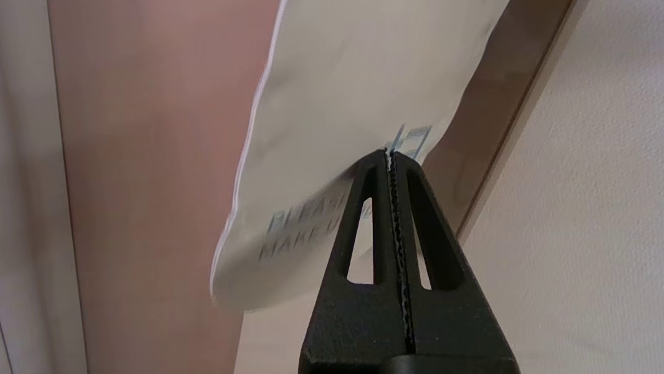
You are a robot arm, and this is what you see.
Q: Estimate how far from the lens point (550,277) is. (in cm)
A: 17.0 cm
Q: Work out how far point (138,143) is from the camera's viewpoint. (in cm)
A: 41.4 cm
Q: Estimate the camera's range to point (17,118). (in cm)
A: 41.9 cm
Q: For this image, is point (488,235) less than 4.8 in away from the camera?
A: no
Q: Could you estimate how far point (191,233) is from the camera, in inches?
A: 16.5 in
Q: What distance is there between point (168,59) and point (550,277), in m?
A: 0.333 m
